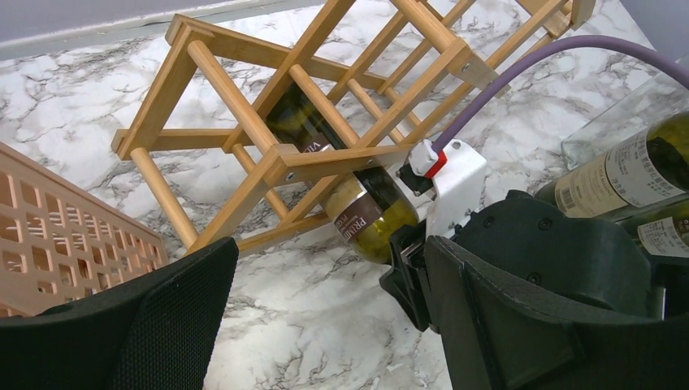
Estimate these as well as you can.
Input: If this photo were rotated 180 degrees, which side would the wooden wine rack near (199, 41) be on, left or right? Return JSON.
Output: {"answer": "right"}
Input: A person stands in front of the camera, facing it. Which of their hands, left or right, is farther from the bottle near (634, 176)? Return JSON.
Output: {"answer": "right"}
